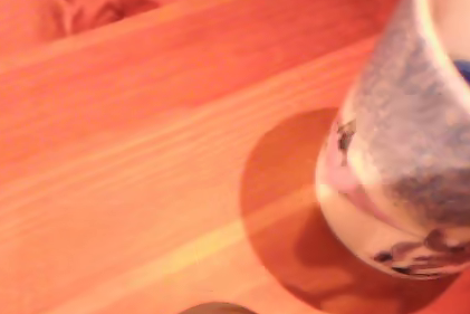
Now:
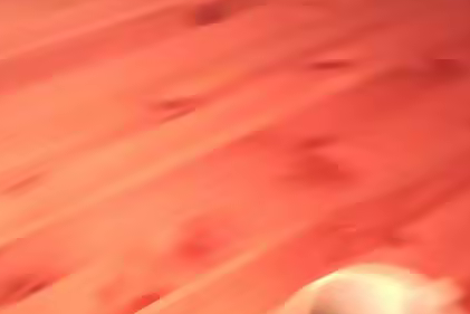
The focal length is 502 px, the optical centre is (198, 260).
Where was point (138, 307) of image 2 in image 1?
[125, 13]
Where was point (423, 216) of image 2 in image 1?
out of view
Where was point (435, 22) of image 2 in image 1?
out of view
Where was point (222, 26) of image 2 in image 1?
out of view
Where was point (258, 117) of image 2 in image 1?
out of view
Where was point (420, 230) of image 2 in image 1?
out of view
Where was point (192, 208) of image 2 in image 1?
out of view
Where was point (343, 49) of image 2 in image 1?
out of view
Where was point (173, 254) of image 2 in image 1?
out of view
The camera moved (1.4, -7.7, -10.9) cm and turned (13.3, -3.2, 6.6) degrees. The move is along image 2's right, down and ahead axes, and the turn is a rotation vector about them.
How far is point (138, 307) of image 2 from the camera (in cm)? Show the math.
Match in image 1: (125, 13)
Lens distortion: small
With the camera's turn undone = (125, 13) rotated by (-13.3, 3.2, -6.6) degrees = (139, 153)
Disparity in y = 153 - 307 = -154 px
Pixels from centre = 153 - 260 = -107 px
Depth = (focal length * move down - pixels from centre * move ahead) / disparity = (502 * (-7.7) - (-107) * (-10.9)) / (-154) = (-3865.4 - 1166.3) / (-154) = -5031.7 / (-154) = 32.7 cm
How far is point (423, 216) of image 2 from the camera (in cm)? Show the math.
Match in image 1: out of view, so can't triangulate
Estimated depth: about 38.4 cm
